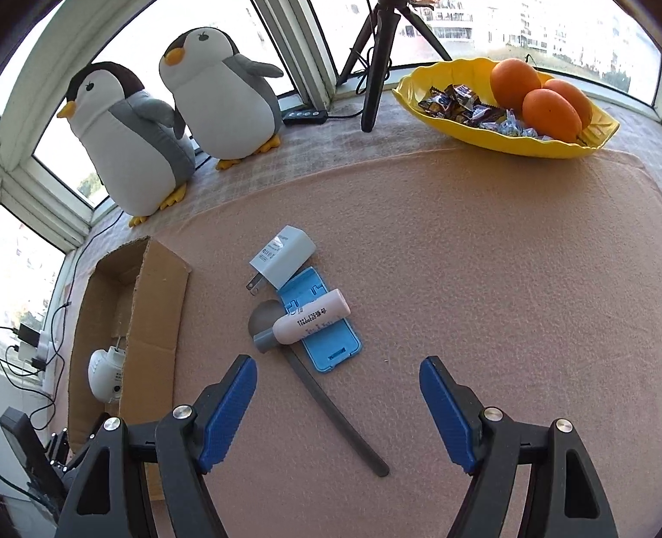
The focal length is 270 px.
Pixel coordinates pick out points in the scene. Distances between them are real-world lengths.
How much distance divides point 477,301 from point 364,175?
16.1cm

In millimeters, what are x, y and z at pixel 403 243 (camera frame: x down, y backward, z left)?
(-21, -208, -57)

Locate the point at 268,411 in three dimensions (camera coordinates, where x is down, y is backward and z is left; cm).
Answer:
(10.6, -17.6, 4.8)

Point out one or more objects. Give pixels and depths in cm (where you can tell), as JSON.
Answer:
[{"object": "grey spoon", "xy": [319, 395], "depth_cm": 16.8}, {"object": "blue flat case", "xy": [335, 345], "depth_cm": 18.1}, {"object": "white charger", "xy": [283, 256], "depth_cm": 20.1}, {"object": "tripod", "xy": [379, 53]}]

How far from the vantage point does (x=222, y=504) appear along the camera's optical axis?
0.144 m

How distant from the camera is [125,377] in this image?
154 millimetres

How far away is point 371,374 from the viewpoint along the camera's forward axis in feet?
0.553

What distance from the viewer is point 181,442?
54 mm

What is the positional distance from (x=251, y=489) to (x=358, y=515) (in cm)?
8.5

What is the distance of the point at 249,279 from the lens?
237mm

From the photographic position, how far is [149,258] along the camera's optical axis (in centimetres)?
21.1

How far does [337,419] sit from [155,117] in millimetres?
422

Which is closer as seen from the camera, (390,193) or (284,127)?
(390,193)

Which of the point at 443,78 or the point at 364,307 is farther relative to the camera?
the point at 443,78

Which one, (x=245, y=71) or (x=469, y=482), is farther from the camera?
(x=245, y=71)

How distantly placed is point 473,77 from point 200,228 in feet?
1.348

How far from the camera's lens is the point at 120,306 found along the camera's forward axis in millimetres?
286

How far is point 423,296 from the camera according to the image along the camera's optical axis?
0.183 meters
